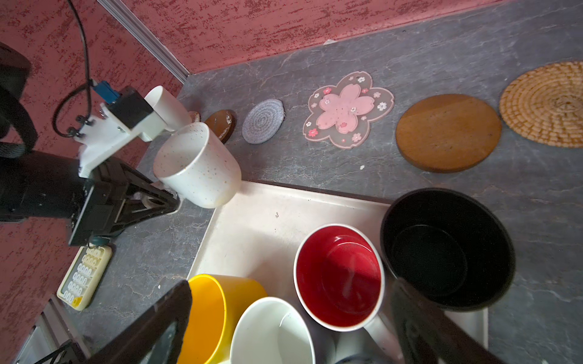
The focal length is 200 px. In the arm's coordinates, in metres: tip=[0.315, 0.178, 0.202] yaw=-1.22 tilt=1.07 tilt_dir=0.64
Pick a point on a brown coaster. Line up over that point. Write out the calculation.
Brown coaster: at (450, 128)
Where the gripper would land: (357, 303)
Error right in the picture ≈ 0.145 m
Error up in the picture ≈ 0.183 m
Picture right, in the arm's axes = (cos(yaw), sin(yaw)) = (cos(-1.22), sin(-1.22)) = (0.344, -0.939)
Picture up, in the arm's axes = (-sin(yaw), cos(yaw)) = (0.939, 0.344)
Move = error right · picture right + error up · picture up = 0.145 · (0.344, -0.939) + 0.183 · (0.939, 0.344) = (0.222, -0.073) m
New position = tip + move = (0.315, 0.178) + (0.222, -0.073) = (0.537, 0.105) m
Length of the move = √(0.222² + (-0.073)²) = 0.234 m
Lined up before moving (within 0.02 m)? 0.234 ≥ 0.02, so no
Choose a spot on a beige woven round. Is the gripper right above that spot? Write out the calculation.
Beige woven round: at (529, 105)
Where the gripper would land: (357, 303)
Error right in the picture ≈ 0.225 m
Error up in the picture ≈ 0.190 m
Picture right, in the arm's axes = (cos(yaw), sin(yaw)) = (cos(-1.22), sin(-1.22)) = (0.344, -0.939)
Picture up, in the arm's axes = (-sin(yaw), cos(yaw)) = (0.939, 0.344)
Move = error right · picture right + error up · picture up = 0.225 · (0.344, -0.939) + 0.190 · (0.939, 0.344) = (0.256, -0.146) m
New position = tip + move = (0.315, 0.178) + (0.256, -0.146) = (0.571, 0.032) m
Length of the move = √(0.256² + (-0.146)²) = 0.295 m
Lined up (within 0.02 m)? 0.295 ≥ 0.02, so no
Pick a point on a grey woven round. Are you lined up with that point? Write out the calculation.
Grey woven round: at (262, 123)
Where the gripper would land: (357, 303)
Error right in the picture ≈ -0.149 m
Error up in the picture ≈ 0.313 m
Picture right, in the arm's axes = (cos(yaw), sin(yaw)) = (cos(-1.22), sin(-1.22)) = (0.344, -0.939)
Picture up, in the arm's axes = (-sin(yaw), cos(yaw)) = (0.939, 0.344)
Move = error right · picture right + error up · picture up = -0.149 · (0.344, -0.939) + 0.313 · (0.939, 0.344) = (0.243, 0.248) m
New position = tip + move = (0.315, 0.178) + (0.243, 0.248) = (0.558, 0.426) m
Length of the move = √(0.243² + 0.248²) = 0.347 m
Lined up (within 0.02 m)? 0.347 ≥ 0.02, so no
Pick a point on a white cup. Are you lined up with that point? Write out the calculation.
White cup: at (197, 168)
Where the gripper would land: (357, 303)
Error right in the picture ≈ -0.155 m
Error up in the picture ≈ 0.136 m
Picture right, in the arm's axes = (cos(yaw), sin(yaw)) = (cos(-1.22), sin(-1.22)) = (0.344, -0.939)
Picture up, in the arm's axes = (-sin(yaw), cos(yaw)) = (0.939, 0.344)
Move = error right · picture right + error up · picture up = -0.155 · (0.344, -0.939) + 0.136 · (0.939, 0.344) = (0.074, 0.192) m
New position = tip + move = (0.315, 0.178) + (0.074, 0.192) = (0.389, 0.370) m
Length of the move = √(0.074² + 0.192²) = 0.206 m
Lined up (within 0.02 m)? 0.206 ≥ 0.02, so no
